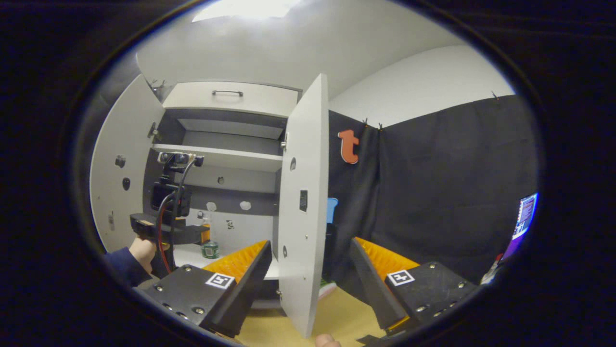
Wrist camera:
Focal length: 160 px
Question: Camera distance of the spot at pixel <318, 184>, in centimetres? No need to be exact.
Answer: 23

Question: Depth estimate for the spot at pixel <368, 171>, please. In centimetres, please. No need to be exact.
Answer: 107

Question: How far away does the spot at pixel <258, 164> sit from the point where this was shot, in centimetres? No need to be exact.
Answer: 56

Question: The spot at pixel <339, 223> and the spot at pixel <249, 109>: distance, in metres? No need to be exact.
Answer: 0.91

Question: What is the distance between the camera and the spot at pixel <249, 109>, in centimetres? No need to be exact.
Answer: 43

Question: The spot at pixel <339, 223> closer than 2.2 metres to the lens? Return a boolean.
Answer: True

